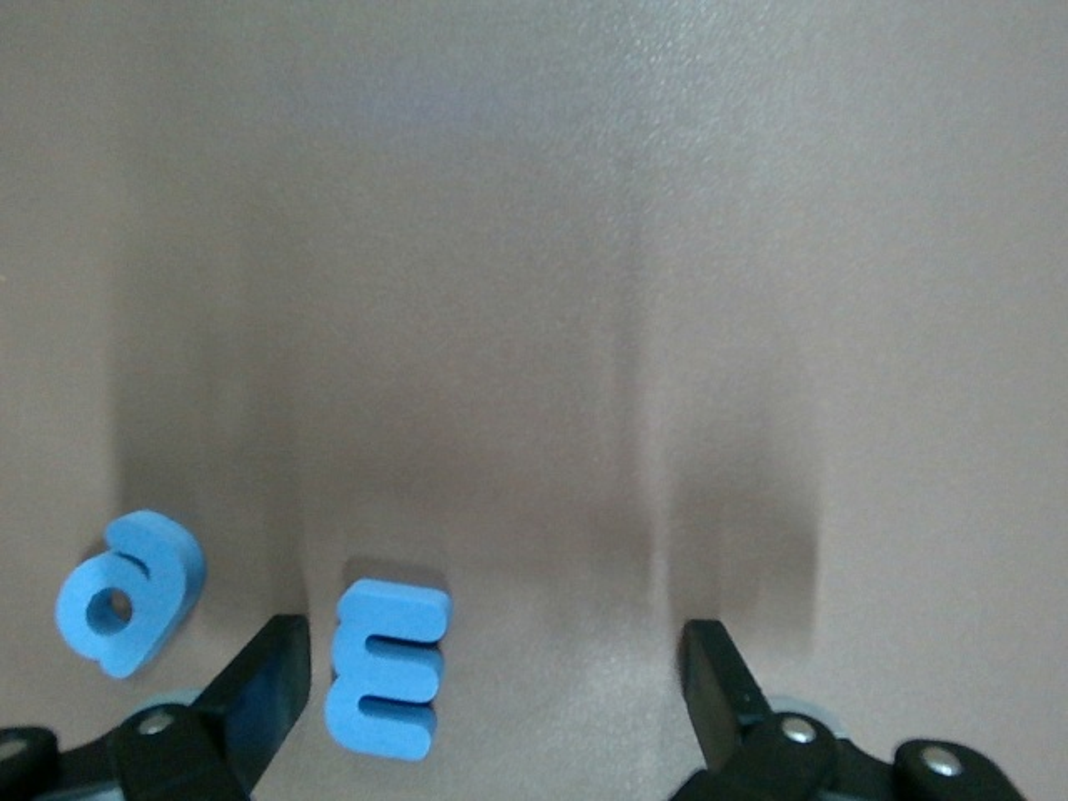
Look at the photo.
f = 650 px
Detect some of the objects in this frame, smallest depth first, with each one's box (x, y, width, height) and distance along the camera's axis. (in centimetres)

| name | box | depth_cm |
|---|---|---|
| blue foam letter | [325, 579, 127, 182] | 13.9 |
| blue foam letter | [55, 511, 150, 167] | 13.9 |

